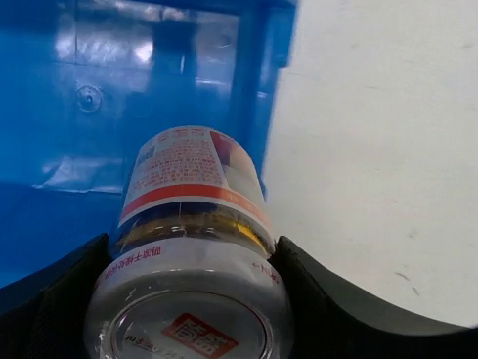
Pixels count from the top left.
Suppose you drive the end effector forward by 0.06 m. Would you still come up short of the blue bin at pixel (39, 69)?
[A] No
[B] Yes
B
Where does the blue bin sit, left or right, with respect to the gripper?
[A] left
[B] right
A
